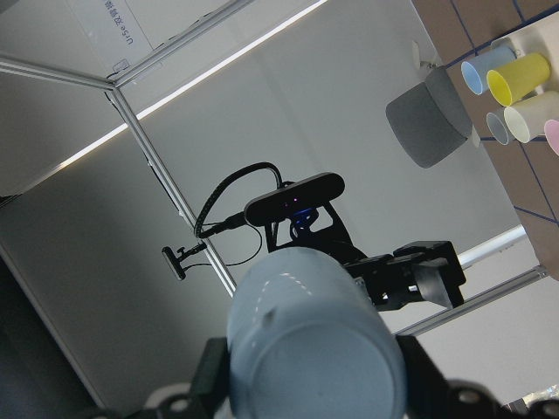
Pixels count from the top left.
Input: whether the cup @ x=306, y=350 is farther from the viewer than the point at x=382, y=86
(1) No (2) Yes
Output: 1
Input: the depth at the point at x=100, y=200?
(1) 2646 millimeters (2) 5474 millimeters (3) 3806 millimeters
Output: 1
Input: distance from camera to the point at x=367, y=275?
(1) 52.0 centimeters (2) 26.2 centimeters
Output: 2
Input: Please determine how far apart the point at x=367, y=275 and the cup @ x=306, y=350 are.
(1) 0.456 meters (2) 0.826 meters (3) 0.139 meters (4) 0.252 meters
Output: 3
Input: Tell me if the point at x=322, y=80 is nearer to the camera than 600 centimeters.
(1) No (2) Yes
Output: 2
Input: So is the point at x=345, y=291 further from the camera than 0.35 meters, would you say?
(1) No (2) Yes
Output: 1
